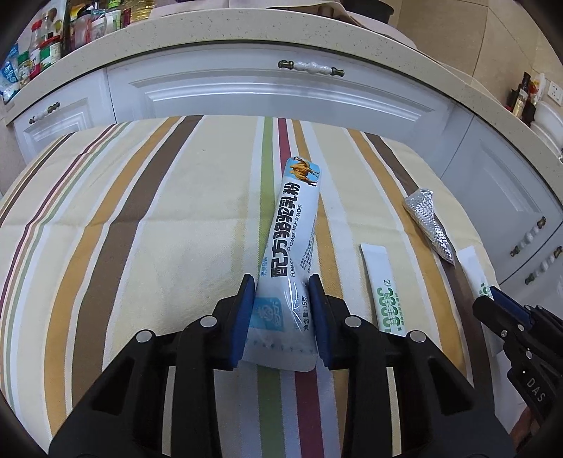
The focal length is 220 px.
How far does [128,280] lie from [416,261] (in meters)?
0.218

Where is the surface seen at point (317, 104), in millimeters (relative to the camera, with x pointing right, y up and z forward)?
(68, 241, 376)

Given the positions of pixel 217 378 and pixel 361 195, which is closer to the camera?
pixel 217 378

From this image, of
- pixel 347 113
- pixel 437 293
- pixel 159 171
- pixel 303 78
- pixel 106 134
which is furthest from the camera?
pixel 347 113

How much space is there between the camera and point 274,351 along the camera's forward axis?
0.096 metres

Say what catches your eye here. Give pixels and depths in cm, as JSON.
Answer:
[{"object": "striped cloth", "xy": [147, 225], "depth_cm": 14.7}]

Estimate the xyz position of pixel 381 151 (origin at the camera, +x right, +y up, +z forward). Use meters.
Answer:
(0.143, 0.109, 0.276)

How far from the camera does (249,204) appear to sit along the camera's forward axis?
0.174m

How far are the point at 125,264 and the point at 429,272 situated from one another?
0.236 metres

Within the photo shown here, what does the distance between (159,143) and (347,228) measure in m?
0.241

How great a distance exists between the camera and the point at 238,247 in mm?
146

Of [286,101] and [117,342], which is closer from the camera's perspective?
[117,342]

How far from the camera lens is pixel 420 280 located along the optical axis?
14.3cm

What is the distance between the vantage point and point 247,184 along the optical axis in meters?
0.191

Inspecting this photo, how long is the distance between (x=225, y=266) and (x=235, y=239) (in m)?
0.023

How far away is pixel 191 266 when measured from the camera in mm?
132

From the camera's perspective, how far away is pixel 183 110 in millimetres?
339

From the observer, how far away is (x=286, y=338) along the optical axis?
0.096m
